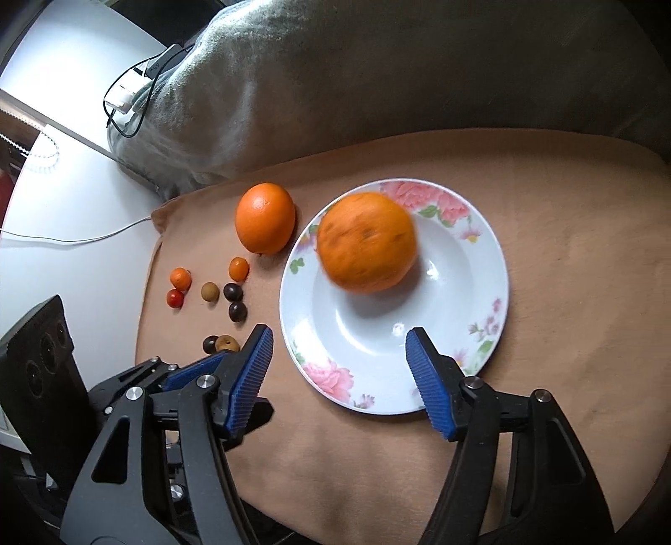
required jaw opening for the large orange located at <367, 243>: 7.0 centimeters
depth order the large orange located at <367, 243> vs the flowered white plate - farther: the flowered white plate
